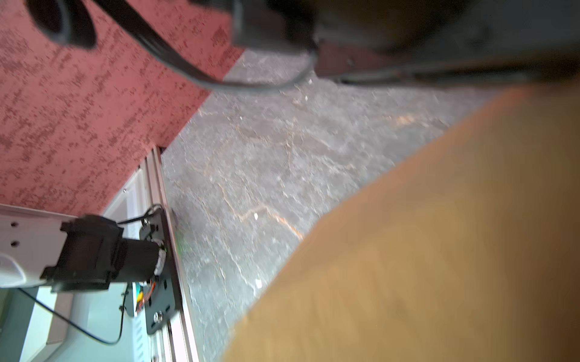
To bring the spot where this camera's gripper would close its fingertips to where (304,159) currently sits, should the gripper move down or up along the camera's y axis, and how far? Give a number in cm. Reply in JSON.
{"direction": "up", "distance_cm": 7.1}

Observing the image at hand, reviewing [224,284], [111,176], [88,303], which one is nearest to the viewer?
[224,284]

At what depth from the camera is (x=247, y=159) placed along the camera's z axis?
33.8 centimetres

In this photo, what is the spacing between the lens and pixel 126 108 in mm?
473

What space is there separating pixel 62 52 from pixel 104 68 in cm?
5.9

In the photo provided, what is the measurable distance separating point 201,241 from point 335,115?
10.74 inches

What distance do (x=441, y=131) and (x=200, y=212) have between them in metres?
0.353

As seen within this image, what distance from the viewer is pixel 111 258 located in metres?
0.272

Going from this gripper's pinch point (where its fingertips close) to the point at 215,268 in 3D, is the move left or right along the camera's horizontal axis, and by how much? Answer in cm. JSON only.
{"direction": "left", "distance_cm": 10.1}

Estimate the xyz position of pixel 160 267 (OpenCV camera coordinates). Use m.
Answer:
(-0.207, 0.142, 0.334)

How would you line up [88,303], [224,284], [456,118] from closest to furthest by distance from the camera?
[456,118] → [224,284] → [88,303]

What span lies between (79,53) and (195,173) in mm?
303

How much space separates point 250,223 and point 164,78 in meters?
0.407

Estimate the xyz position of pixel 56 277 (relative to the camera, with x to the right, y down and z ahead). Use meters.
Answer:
(-0.247, 0.103, 0.218)

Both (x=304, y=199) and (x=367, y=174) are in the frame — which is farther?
(x=304, y=199)

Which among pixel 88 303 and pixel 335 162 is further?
pixel 88 303

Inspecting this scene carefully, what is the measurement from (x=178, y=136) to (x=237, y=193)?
27.7 centimetres

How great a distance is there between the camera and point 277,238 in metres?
0.257

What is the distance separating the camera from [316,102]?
0.987 ft

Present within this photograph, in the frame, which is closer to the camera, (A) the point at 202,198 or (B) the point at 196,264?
(B) the point at 196,264

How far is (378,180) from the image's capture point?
217mm

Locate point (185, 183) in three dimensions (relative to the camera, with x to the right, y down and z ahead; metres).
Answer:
(-0.203, 0.015, 0.411)

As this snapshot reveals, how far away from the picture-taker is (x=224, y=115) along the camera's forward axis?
1.382 ft

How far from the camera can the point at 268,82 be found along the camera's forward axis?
381 millimetres

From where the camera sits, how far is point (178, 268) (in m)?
0.335

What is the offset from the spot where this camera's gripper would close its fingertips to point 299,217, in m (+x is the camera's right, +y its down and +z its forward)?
(0.017, -0.002, 0.157)

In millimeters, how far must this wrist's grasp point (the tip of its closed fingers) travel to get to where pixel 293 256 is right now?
148
